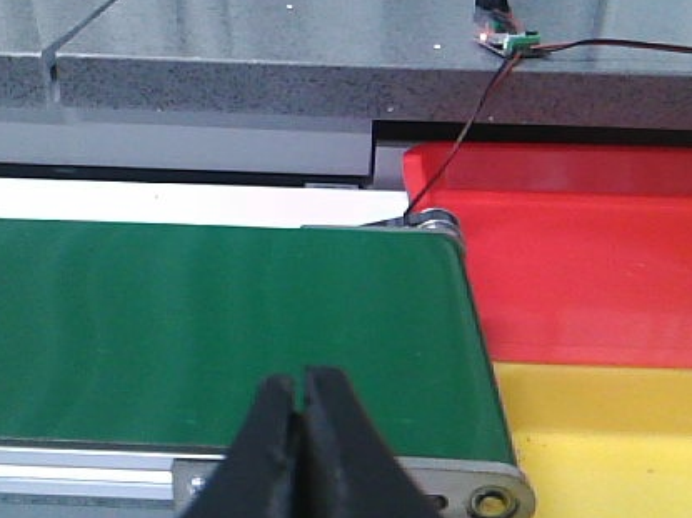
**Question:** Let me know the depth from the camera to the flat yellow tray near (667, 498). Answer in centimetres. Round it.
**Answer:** The depth is 35 centimetres.

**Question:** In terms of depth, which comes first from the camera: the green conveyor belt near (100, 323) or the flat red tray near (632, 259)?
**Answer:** Pretty sure it's the green conveyor belt.

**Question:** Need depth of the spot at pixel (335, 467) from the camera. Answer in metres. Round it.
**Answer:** Maybe 0.09 metres.

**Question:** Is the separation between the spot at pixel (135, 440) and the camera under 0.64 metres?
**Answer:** Yes

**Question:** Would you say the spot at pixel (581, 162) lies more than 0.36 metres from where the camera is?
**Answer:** Yes

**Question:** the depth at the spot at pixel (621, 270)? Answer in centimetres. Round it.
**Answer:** 52 centimetres from the camera.

